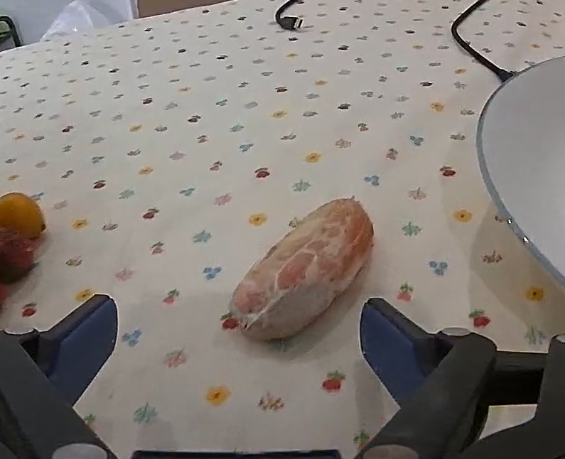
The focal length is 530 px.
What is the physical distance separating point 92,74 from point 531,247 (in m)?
0.354

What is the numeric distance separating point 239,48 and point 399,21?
128 mm

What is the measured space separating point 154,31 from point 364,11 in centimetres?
18.6

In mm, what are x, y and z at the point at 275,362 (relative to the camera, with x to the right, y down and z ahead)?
(-2, 44, 172)

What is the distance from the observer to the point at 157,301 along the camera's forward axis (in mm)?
199

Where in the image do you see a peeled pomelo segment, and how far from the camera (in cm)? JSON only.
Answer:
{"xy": [304, 269], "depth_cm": 17.6}

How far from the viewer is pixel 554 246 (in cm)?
17.8

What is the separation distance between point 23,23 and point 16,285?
1.771 meters

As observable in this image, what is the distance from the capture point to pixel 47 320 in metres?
0.197

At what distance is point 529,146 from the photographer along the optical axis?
0.206 metres

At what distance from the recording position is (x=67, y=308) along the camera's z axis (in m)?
0.201

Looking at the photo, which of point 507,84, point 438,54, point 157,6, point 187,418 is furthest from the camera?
point 157,6

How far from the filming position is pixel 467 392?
0.251 ft

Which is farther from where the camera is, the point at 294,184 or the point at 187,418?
the point at 294,184

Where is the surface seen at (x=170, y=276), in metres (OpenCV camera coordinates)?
(-0.044, 0.019, 0.209)

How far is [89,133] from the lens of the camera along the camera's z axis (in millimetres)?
311

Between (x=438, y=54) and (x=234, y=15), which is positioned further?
(x=234, y=15)

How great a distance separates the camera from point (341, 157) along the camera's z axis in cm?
25.4
